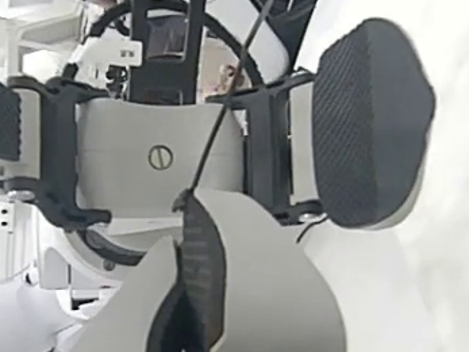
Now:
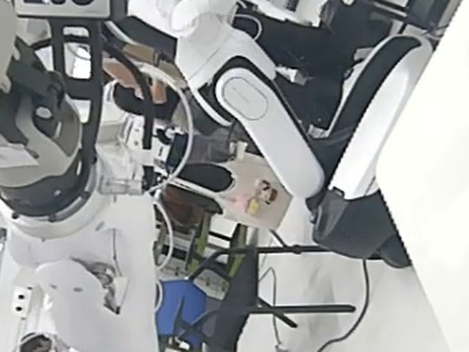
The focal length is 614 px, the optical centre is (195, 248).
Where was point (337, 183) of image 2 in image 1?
[302, 62]
